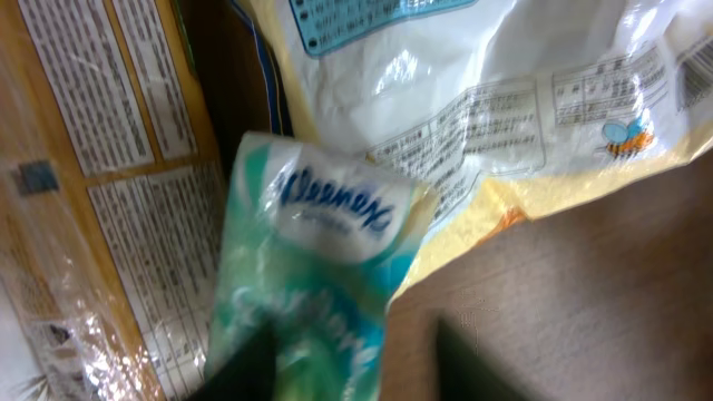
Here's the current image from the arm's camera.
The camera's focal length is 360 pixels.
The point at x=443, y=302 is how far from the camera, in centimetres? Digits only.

18.1

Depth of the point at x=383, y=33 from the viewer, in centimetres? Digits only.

10.4

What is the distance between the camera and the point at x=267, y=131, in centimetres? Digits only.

14.5

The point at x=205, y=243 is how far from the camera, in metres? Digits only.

0.121

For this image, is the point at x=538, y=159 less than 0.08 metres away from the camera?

Nope.

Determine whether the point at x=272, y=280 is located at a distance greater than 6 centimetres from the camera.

Yep.

